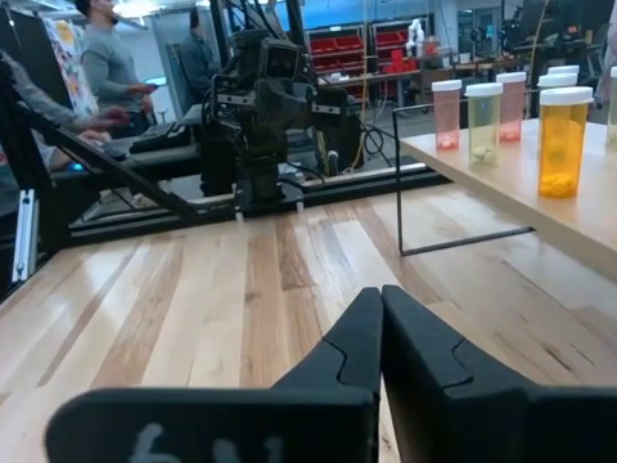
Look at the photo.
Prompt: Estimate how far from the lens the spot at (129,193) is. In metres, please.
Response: approx. 0.835 m

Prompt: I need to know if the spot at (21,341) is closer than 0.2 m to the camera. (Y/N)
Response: N

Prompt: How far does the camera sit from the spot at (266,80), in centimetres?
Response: approx. 55.2 cm

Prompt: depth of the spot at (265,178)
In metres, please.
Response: approx. 0.698 m

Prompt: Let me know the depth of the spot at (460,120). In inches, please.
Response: approx. 16.2 in

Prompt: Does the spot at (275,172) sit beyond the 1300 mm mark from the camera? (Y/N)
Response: N

